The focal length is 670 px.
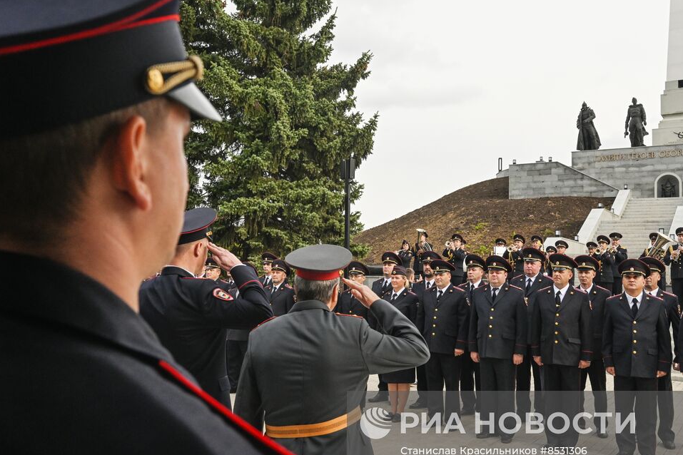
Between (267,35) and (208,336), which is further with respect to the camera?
(267,35)

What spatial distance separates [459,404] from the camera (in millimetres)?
10329

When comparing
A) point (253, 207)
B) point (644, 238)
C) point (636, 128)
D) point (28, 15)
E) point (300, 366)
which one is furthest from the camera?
point (636, 128)

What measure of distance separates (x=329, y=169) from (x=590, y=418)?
14.7 meters

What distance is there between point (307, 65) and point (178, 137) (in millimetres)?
23525

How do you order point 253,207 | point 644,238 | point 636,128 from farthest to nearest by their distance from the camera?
point 636,128, point 644,238, point 253,207

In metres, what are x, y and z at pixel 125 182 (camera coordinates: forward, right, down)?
(0.90, -0.29, -0.06)

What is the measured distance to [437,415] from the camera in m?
10.0

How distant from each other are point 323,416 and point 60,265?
117 inches

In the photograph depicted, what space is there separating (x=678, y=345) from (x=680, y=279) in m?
9.63

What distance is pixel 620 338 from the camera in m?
8.17

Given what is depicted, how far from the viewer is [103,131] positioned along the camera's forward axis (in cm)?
88

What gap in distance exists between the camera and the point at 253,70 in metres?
23.4

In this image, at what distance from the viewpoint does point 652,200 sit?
3364 centimetres

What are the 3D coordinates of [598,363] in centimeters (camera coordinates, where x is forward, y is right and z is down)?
(949, 363, 192)

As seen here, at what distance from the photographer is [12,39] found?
2.55ft

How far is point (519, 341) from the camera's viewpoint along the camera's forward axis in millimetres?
9344

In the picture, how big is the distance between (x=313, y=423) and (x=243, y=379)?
0.48 meters

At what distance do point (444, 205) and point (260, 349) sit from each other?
3642cm

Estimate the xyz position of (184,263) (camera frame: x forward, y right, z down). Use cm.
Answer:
(420, -98, 22)

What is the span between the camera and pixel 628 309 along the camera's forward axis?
8264 millimetres

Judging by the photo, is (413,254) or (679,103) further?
(679,103)

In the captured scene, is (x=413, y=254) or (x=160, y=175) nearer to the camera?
(x=160, y=175)
